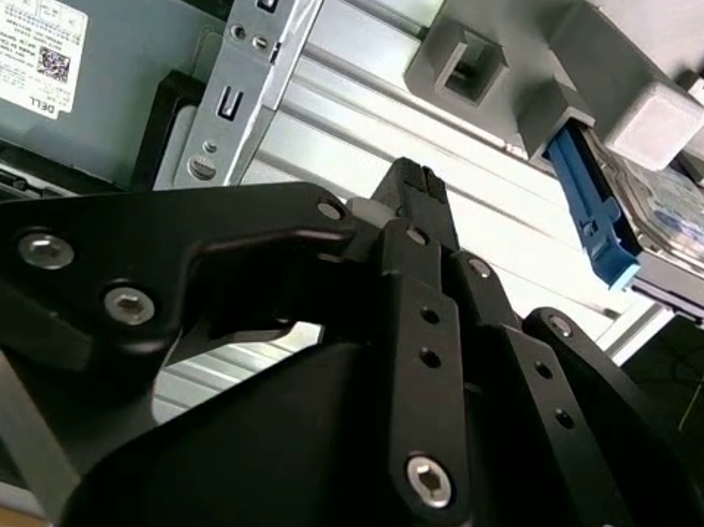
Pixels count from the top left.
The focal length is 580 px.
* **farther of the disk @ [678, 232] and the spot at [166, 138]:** the disk @ [678, 232]
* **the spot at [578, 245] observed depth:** 16.1 inches
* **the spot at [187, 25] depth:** 7.2 inches
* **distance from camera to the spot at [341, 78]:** 13.8 inches
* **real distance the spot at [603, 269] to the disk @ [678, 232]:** 2.0 inches
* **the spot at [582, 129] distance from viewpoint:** 11.8 inches
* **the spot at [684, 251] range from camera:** 9.3 inches
